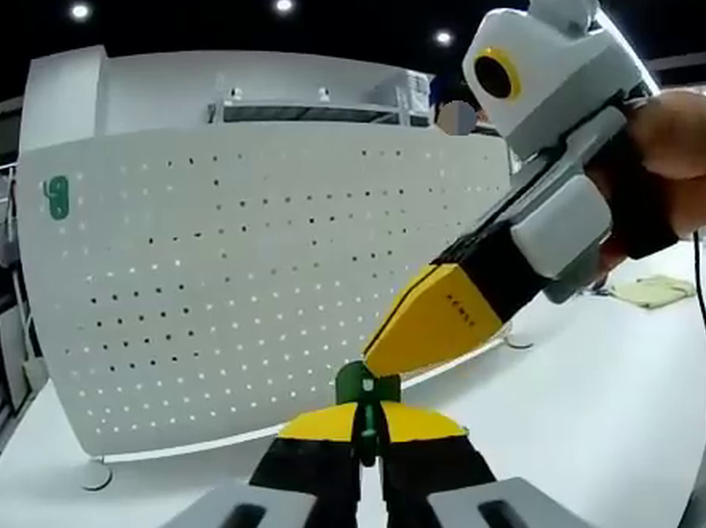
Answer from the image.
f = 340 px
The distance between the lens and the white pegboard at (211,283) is 32.9 cm.
